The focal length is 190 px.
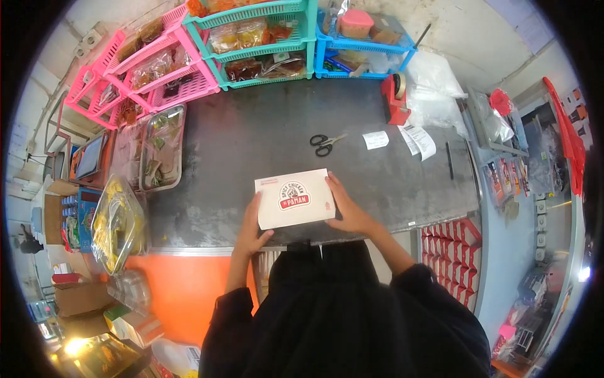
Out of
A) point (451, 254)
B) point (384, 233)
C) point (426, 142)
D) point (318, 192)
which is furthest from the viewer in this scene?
point (451, 254)

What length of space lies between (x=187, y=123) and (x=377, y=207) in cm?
66.8

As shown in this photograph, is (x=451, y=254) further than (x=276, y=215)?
Yes

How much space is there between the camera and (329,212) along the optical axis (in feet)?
1.389

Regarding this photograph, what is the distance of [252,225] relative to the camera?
432mm

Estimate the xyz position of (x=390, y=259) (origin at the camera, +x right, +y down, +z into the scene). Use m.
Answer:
(0.192, 0.143, 0.373)

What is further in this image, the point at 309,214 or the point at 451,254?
the point at 451,254

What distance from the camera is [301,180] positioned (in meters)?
0.452

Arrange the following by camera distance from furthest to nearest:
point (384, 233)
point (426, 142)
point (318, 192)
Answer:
1. point (426, 142)
2. point (318, 192)
3. point (384, 233)

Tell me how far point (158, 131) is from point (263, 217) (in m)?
0.529

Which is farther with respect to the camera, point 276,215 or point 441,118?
point 441,118

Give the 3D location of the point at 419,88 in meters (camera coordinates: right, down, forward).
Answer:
(0.394, -0.354, 0.486)

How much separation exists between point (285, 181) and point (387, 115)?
1.263 ft

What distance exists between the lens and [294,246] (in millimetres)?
487

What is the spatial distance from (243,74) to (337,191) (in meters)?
0.493

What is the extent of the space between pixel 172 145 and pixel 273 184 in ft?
1.328

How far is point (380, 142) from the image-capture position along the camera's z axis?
533 millimetres

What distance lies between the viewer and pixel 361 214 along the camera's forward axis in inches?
16.12

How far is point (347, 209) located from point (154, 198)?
1.950 feet

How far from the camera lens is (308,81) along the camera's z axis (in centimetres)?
56.5

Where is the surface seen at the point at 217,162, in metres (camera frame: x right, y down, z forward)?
(-0.248, -0.093, 0.526)

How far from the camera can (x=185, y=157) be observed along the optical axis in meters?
0.528

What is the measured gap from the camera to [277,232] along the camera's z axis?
1.671ft
